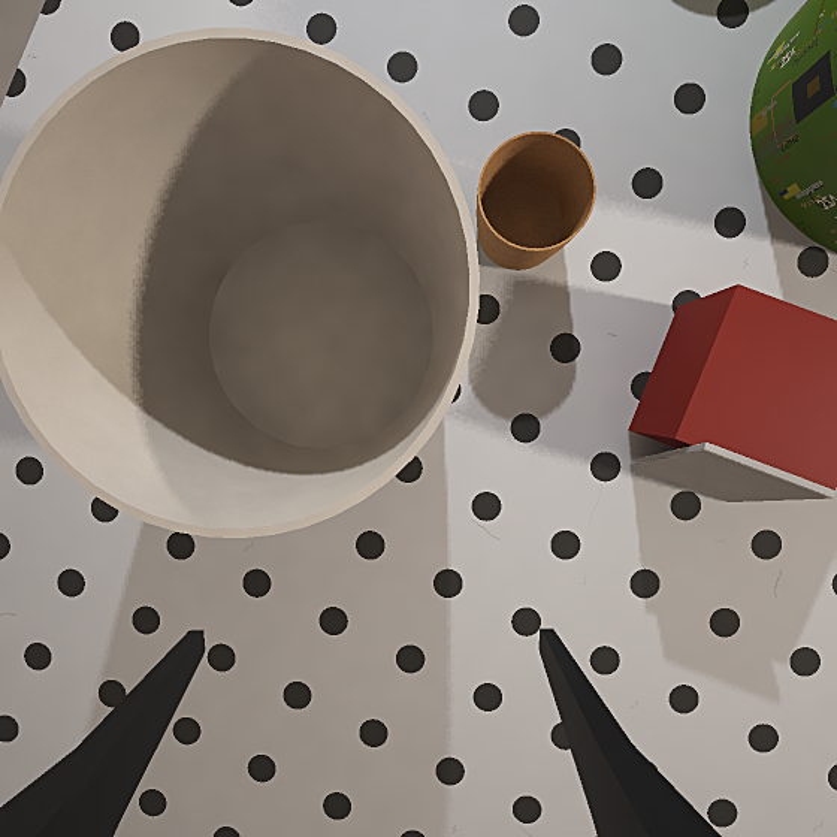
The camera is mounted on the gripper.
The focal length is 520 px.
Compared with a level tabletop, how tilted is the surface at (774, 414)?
0 deg

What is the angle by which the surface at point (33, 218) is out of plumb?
1 deg

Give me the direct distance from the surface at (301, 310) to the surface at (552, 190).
6 in

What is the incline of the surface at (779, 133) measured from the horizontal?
88 deg

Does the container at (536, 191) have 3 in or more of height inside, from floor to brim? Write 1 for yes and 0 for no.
0

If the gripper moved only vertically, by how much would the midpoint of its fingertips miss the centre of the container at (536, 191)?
7 in

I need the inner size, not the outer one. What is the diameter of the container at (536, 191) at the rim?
2 in

